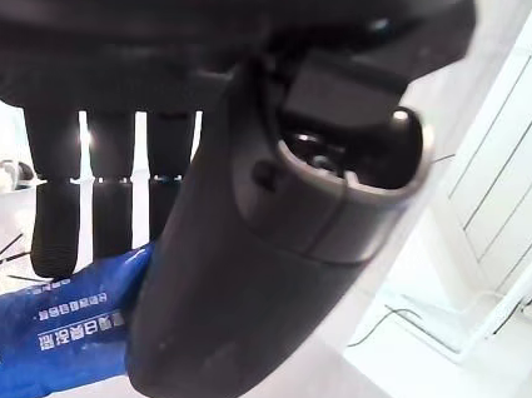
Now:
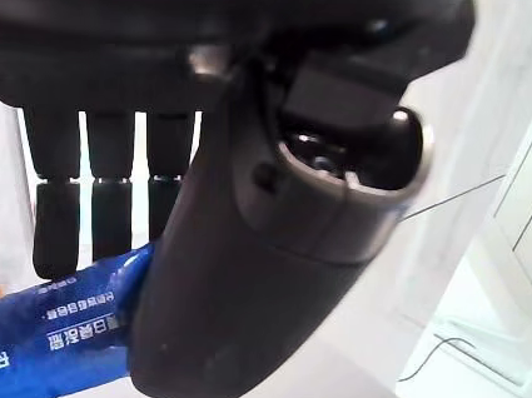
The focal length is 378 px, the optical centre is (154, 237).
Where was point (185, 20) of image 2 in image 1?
on the gripper
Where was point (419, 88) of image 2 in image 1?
hidden
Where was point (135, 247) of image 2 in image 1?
on the gripper
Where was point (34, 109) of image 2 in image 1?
on the gripper
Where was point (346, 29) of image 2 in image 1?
on the gripper
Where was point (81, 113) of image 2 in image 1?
on the gripper
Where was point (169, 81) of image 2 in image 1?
on the gripper
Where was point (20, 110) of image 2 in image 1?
on the gripper
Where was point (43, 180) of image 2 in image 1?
on the gripper
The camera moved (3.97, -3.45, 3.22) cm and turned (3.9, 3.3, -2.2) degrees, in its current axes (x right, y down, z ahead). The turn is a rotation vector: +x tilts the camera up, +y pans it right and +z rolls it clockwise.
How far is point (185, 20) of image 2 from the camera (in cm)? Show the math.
Match in image 1: it moves with the camera, so can't triangulate
Estimated depth: about 4.7 cm
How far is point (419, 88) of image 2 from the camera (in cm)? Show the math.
Match in image 1: hidden, so can't triangulate
Estimated depth: about 28.6 cm
